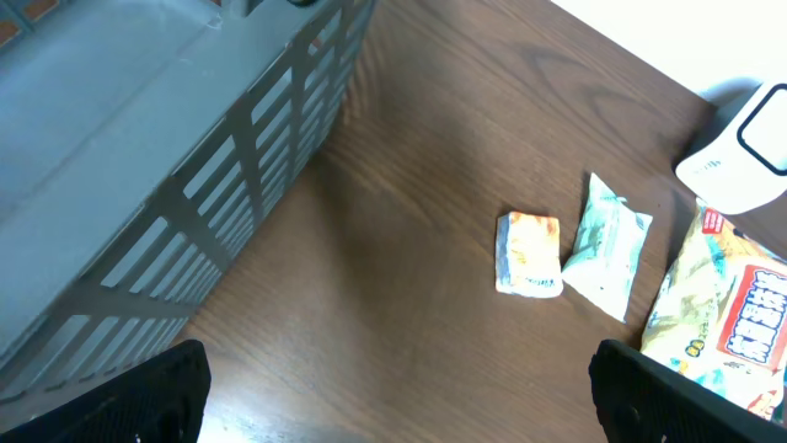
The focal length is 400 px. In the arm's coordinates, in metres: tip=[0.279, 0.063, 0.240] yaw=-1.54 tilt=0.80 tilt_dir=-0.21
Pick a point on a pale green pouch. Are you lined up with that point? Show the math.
Pale green pouch: at (599, 270)
Spot straight below the gripper: (321, 356)
Offset right in the picture ≈ 0.242 m
Offset up in the picture ≈ 0.076 m
Picture right, in the arm's axes = (cos(yaw), sin(yaw)) = (cos(-1.54), sin(-1.54)) = (0.031, -1.000)
Picture up, in the arm's axes = (-sin(yaw), cos(yaw)) = (1.000, 0.031)
Move = offset right · picture right + offset up · picture up = 0.242 · (0.031, -1.000) + 0.076 · (1.000, 0.031) = (0.084, -0.240) m
Target = tip + move = (0.279, 0.063) + (0.084, -0.240) = (0.363, -0.177) m
Length of the move = √(0.084² + (-0.240)²) = 0.254 m
Lined up (within 0.02 m)? 0.254 ≥ 0.02, so no
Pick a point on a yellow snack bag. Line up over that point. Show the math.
Yellow snack bag: at (715, 336)
Spot straight below the gripper: (321, 356)
Offset right in the picture ≈ 0.335 m
Offset up in the picture ≈ 0.018 m
Picture right, in the arm's axes = (cos(yaw), sin(yaw)) = (cos(-1.54), sin(-1.54)) = (0.031, -1.000)
Picture up, in the arm's axes = (-sin(yaw), cos(yaw)) = (1.000, 0.031)
Move = offset right · picture right + offset up · picture up = 0.335 · (0.031, -1.000) + 0.018 · (1.000, 0.031) = (0.028, -0.334) m
Target = tip + move = (0.279, 0.063) + (0.028, -0.334) = (0.307, -0.271) m
Length of the move = √(0.028² + (-0.334)²) = 0.335 m
Lined up before moving (within 0.02 m)? 0.335 ≥ 0.02, so no
